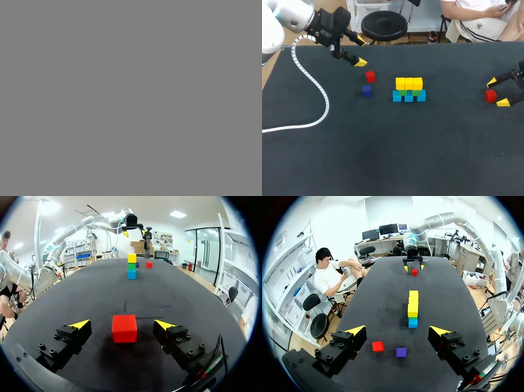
Q1. At what distance from the camera does the red cube at pixel 377,346 appear? In cm, please.
A1. Around 23.5 cm

Q2. If I'm looking through this camera, how far away is pixel 435,286? In cm, please.
A2. Around 43.7 cm

Q3. Estimate the camera's range to pixel 466,274. In cm, please.
A3. Around 143.9 cm

Q4. Check which of pixel 412,363 and pixel 395,232 is farther from the camera.
A4. Pixel 395,232

Q5. In terms of depth, which comes first from the camera: pixel 351,251 or pixel 437,361?
A5. Pixel 437,361

Q6. how far apart pixel 412,363 and the red cube at pixel 377,346
In cm, please.
A6. Around 12.6 cm

Q7. How far back from the lens is pixel 396,265? In cm, please.
A7. Around 64.2 cm

